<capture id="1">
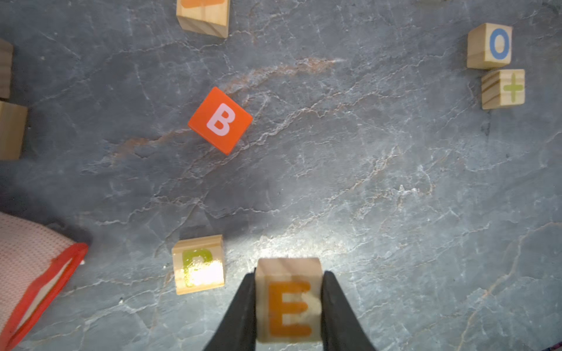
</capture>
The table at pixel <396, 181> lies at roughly one hundred sixty-nine millimetres from the camera.
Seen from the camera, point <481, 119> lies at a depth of one hundred eighty-five millimetres.
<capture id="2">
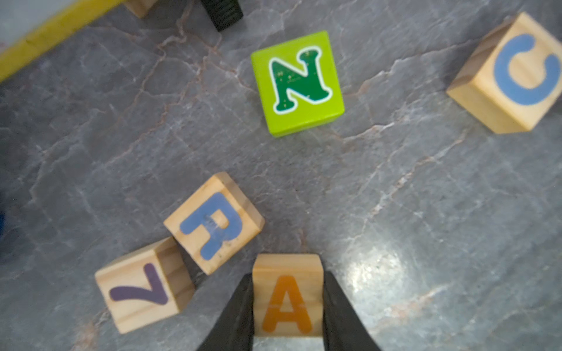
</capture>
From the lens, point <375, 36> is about eighty-six millimetres away.
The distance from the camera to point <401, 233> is ninety-three millimetres.
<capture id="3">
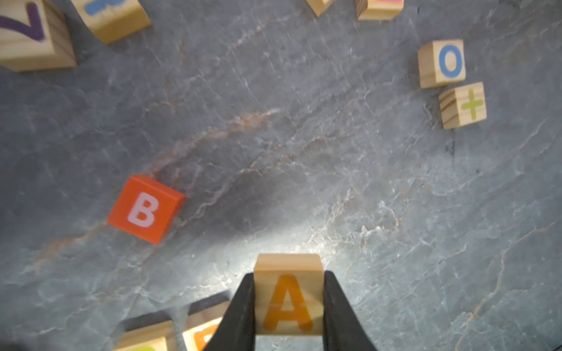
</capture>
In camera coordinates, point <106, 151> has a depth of one hundred twenty-one millimetres.
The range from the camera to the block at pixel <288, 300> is eighty millimetres.
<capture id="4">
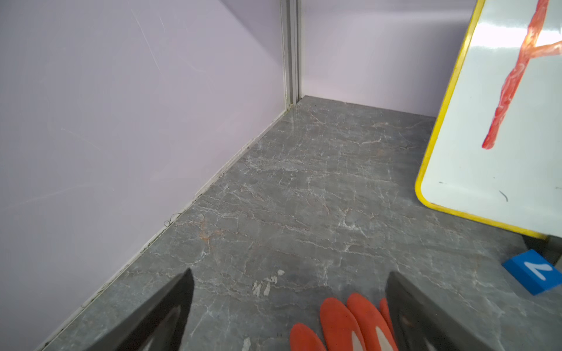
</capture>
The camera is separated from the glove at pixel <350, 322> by one hundred fifty-nine millimetres.
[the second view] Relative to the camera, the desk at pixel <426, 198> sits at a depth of ninety-one millimetres.
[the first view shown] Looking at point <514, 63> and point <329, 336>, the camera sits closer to point <329, 336>.
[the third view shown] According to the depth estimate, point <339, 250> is one hundred fifty-seven millimetres from the camera.
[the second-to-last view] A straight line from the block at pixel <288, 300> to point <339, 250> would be eighty-nine millimetres long.
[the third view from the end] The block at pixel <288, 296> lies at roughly eighty-three millimetres from the camera.
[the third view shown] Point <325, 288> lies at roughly eighty-two millimetres from the camera.
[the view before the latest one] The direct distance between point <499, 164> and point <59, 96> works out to three hundred forty-eight millimetres.
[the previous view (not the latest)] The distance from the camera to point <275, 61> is one hundred thirty-nine millimetres.
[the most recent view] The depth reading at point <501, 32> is one hundred seventy millimetres.
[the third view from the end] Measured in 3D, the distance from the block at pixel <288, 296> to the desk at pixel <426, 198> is seventy-five millimetres.
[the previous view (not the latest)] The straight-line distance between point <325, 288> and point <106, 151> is one hundred forty-four millimetres.
